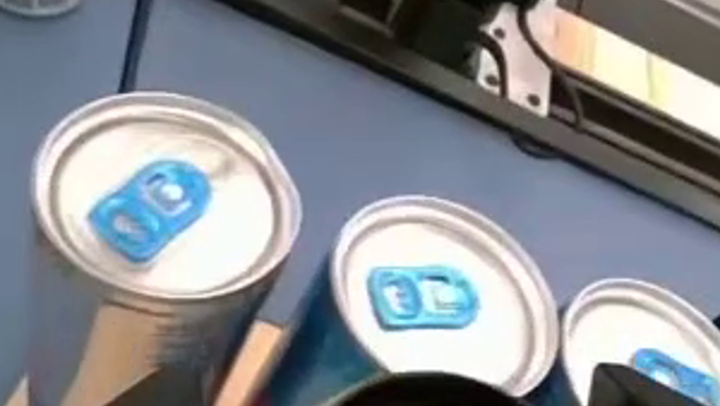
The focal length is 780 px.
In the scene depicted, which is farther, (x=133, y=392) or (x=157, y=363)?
(x=157, y=363)

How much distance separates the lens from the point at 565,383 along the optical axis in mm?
163

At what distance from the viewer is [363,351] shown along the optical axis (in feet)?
0.501

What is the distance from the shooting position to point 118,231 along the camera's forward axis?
0.146 meters

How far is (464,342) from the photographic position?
0.161 metres

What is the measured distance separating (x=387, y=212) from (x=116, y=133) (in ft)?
0.196

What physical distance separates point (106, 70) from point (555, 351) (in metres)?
0.322

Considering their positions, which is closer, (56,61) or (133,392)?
(133,392)

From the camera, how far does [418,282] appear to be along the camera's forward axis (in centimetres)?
16.5

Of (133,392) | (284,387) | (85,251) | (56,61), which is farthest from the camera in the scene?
(56,61)

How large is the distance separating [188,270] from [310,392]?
42 millimetres

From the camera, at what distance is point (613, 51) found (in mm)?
602

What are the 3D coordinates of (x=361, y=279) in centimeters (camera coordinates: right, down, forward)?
(0.0, 1.6, 16.2)

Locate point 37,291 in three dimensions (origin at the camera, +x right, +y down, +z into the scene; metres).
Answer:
(-0.066, 0.018, 0.156)

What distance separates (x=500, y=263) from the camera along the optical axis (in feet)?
0.585

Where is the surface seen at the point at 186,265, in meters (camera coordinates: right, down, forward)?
(-0.033, 0.012, 0.148)

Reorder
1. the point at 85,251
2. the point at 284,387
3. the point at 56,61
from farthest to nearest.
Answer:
1. the point at 56,61
2. the point at 284,387
3. the point at 85,251

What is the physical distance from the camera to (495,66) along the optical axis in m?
0.511

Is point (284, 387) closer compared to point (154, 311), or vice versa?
point (154, 311)

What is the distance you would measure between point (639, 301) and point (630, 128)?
0.385m

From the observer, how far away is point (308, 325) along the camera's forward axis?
167mm

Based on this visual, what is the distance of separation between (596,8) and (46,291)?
266.3 cm

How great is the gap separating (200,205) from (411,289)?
4.7 cm
